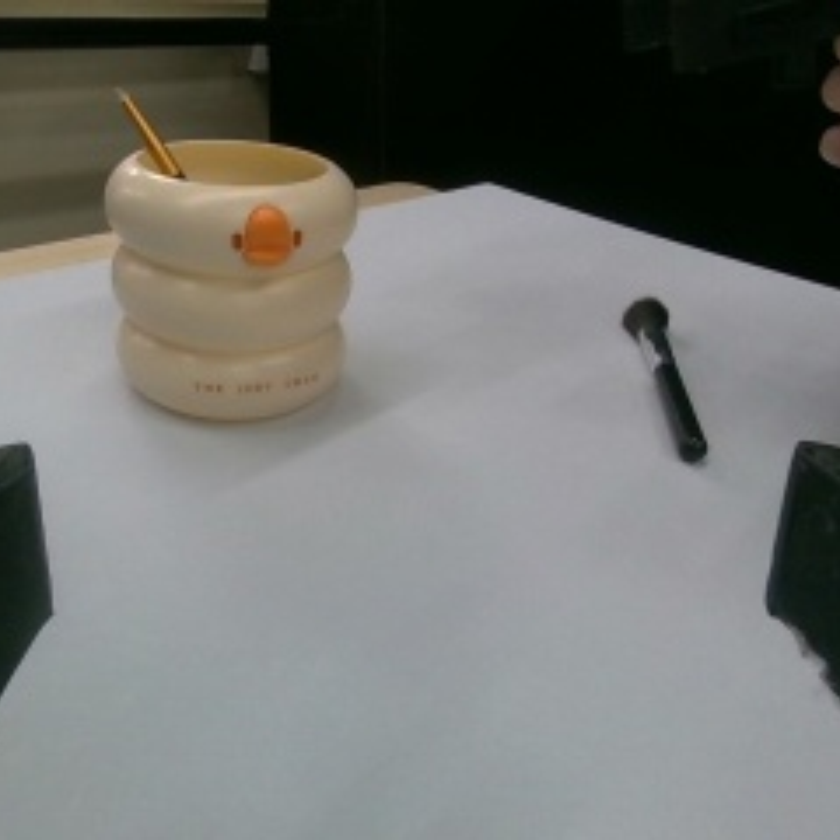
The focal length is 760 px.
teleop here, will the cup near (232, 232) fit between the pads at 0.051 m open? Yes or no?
No.
